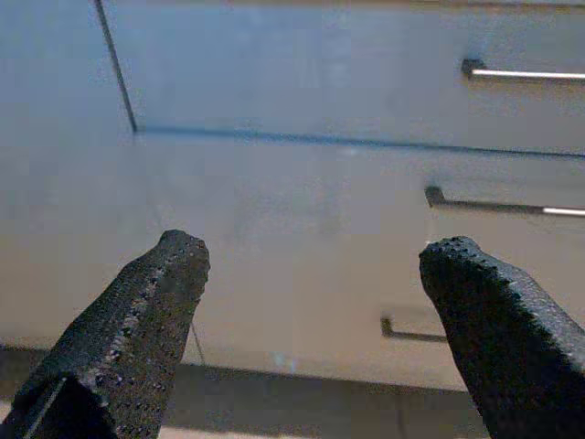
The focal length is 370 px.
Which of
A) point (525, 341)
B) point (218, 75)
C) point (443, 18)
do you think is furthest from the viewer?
point (218, 75)

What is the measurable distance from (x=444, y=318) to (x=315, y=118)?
0.947ft

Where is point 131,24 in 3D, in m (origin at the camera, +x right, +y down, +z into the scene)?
(-0.136, -0.163, 0.316)

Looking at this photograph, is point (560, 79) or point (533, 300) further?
point (560, 79)

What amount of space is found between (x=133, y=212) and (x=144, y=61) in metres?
0.198

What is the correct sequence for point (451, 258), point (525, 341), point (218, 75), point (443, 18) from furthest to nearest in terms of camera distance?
point (218, 75)
point (443, 18)
point (451, 258)
point (525, 341)

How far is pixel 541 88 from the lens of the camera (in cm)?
31.2

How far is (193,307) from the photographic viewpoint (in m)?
0.093

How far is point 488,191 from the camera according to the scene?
388 mm

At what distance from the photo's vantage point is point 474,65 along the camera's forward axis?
0.300m

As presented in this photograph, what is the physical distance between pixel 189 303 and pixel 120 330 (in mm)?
28

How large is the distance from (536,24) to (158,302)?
34.4cm

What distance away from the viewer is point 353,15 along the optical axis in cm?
29.3

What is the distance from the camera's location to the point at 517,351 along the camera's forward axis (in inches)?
2.61

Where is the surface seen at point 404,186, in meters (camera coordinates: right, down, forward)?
(0.124, -0.031, 0.396)

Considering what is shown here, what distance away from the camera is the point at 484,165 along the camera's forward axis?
1.210 ft

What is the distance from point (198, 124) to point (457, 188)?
279 mm

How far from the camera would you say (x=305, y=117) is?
1.164 ft

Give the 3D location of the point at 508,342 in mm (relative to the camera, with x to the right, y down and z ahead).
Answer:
(41, 24, 69)

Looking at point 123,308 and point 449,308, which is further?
point 449,308

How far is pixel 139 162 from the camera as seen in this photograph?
41.1 cm

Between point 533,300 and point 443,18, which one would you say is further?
point 443,18

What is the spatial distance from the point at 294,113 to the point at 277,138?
33 millimetres
